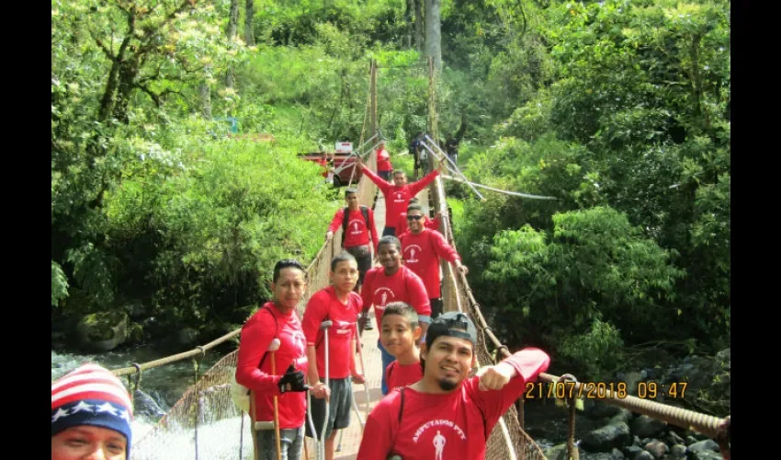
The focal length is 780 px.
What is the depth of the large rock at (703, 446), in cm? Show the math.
Endpoints: (686, 448), (719, 448)
Real size ≈ 36.6 cm
Apparent size = 719 - 686 = 33 px
Distance from the camera = focal length * real size / apparent size = 780 * 36.6 / 33 = 865.1 cm
